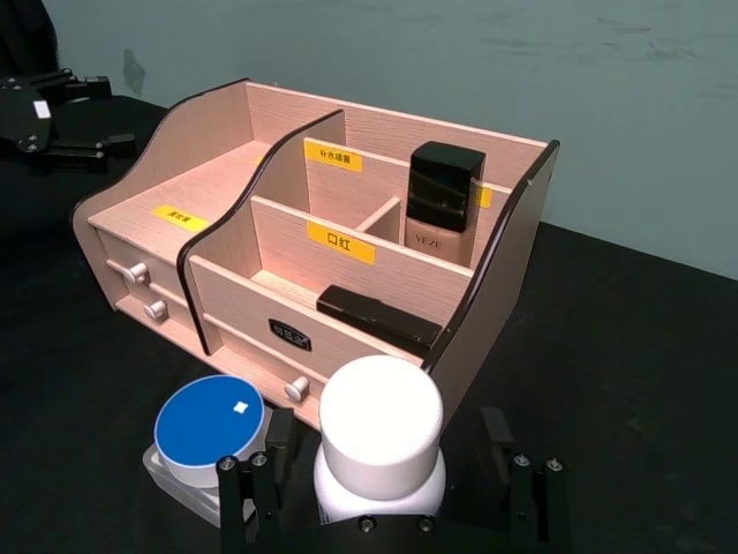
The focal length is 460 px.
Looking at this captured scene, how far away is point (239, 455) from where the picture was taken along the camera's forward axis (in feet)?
0.699

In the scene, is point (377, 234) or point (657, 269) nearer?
point (377, 234)

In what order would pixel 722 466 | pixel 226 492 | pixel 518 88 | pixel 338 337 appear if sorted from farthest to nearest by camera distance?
pixel 518 88 → pixel 722 466 → pixel 338 337 → pixel 226 492

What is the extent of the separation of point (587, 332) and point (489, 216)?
141 millimetres

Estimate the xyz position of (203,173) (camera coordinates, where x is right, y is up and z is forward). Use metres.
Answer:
(-0.136, 0.087, 0.378)

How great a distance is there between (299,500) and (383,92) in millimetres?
433

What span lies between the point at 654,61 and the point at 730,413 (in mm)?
272

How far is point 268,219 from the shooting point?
30.0 centimetres

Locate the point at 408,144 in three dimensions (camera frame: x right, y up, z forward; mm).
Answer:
(32, 100, 342)

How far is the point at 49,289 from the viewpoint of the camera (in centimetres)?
39.1

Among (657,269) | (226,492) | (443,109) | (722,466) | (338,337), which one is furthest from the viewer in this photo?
(443,109)

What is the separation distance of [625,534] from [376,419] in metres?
0.191

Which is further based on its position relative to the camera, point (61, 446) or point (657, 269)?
point (657, 269)

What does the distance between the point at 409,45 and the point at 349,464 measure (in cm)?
46.2

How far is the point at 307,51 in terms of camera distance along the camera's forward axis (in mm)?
549

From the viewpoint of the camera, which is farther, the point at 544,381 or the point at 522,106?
the point at 522,106

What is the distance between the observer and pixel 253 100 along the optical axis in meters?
0.406

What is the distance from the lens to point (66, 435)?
28.0 centimetres

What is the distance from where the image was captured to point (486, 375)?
1.028 ft

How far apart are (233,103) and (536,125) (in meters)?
0.286

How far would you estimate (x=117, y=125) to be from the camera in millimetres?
702

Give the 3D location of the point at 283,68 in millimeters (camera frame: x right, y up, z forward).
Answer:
(-107, 270, 584)

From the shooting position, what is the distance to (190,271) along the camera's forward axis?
278 mm
